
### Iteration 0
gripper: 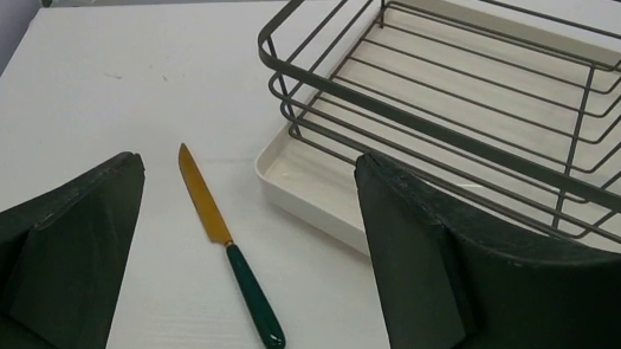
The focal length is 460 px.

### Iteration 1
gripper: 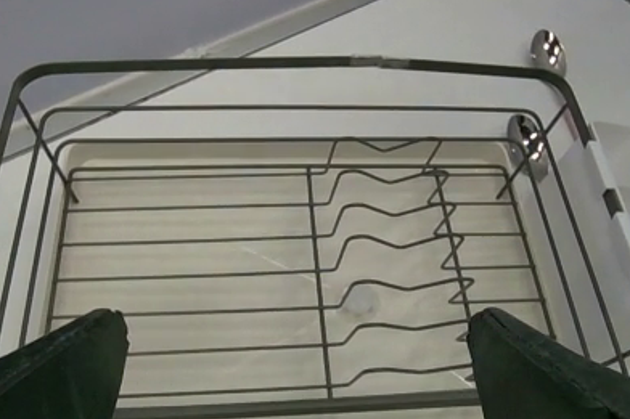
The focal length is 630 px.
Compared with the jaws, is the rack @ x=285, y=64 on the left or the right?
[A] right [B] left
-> [B]
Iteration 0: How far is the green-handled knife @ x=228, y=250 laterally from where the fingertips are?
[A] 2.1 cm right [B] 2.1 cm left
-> [B]
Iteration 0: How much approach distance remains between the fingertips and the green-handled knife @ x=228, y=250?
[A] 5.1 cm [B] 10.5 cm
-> [A]
